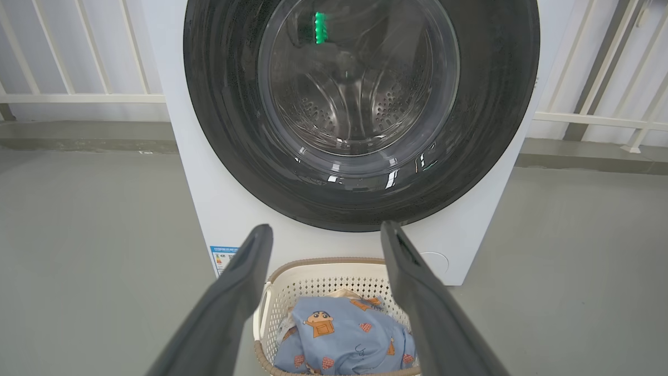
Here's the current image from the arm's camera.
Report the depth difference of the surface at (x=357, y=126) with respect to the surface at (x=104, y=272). -17.1 centimetres
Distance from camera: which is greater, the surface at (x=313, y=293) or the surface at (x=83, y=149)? the surface at (x=83, y=149)
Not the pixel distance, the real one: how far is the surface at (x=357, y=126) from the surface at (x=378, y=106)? 4.9 centimetres
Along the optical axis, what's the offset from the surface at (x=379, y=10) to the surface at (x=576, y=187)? 74.0 centimetres
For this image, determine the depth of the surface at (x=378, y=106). 46.3 centimetres
